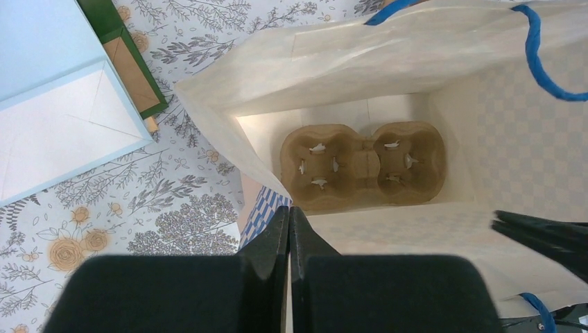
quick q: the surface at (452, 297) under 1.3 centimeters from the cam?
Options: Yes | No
No
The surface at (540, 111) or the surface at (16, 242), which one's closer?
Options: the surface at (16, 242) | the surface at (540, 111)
the surface at (540, 111)
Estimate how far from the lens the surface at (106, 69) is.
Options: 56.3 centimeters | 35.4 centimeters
35.4 centimeters
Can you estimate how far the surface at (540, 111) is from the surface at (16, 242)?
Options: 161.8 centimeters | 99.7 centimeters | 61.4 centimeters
61.4 centimeters
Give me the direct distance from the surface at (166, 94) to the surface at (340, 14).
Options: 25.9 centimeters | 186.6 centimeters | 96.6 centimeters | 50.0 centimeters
25.9 centimeters
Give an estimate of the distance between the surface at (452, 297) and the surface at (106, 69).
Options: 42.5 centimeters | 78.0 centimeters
42.5 centimeters
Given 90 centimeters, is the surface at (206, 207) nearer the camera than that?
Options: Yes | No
Yes
